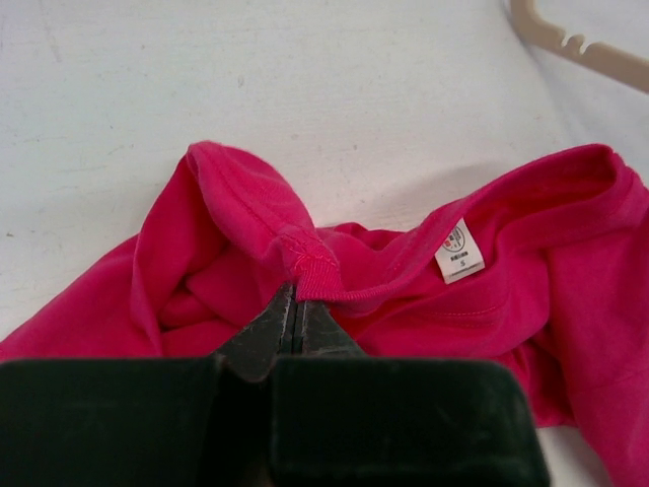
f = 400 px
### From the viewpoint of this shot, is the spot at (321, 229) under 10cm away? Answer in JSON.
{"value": false}

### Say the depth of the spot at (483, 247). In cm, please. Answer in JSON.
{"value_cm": 20.9}

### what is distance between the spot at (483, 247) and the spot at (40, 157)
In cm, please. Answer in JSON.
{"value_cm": 26.7}

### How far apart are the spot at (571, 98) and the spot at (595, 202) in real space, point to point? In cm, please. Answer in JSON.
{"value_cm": 14.6}

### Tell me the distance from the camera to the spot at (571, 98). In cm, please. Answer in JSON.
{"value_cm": 30.3}

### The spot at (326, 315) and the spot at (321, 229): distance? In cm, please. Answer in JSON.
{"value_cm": 13.0}

